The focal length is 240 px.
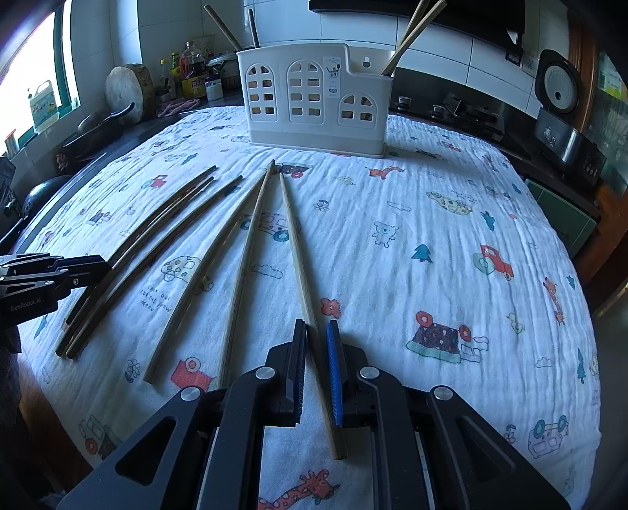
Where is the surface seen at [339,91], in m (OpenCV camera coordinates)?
(0.030, -0.198, 0.219)

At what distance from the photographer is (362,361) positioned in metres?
0.090

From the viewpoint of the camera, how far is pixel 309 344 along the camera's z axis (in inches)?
4.81

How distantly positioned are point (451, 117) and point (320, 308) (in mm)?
826

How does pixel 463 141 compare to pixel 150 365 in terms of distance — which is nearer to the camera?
pixel 150 365

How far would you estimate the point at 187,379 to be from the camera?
10.9cm

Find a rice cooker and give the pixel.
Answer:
(557, 84)

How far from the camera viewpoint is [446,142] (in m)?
0.344

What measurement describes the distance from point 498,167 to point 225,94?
97.6cm

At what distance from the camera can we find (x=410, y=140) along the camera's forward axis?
32.9 cm

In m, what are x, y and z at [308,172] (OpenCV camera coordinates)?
(-0.005, -0.099, 0.239)

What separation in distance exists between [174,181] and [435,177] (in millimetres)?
314

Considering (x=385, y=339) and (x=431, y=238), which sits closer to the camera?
(x=385, y=339)

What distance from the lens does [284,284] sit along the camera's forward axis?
0.151m

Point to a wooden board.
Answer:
[128, 93]

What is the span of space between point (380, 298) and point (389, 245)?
48 millimetres

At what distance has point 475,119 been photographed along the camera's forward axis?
22.17 inches

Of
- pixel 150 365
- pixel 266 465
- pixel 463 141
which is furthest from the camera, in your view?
pixel 463 141

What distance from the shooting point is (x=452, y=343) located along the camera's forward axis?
0.121m
